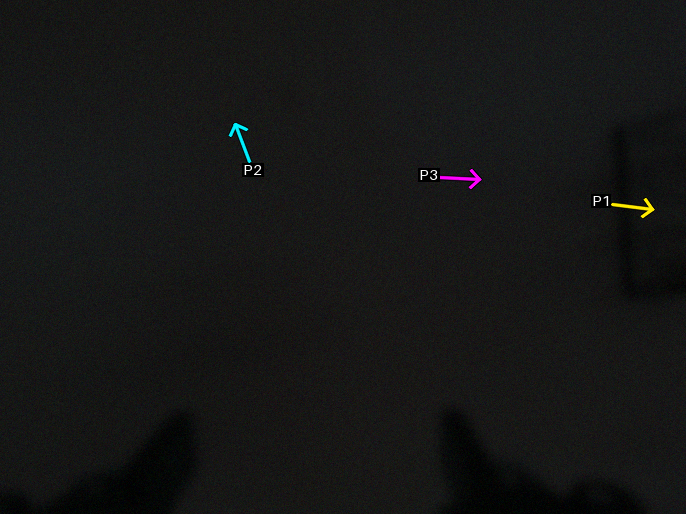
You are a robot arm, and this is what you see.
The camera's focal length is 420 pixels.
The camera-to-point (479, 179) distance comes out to 0.520 metres.
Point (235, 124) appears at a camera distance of 0.503 metres.
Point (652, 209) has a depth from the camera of 0.529 metres.
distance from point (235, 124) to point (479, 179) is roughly 0.309 metres
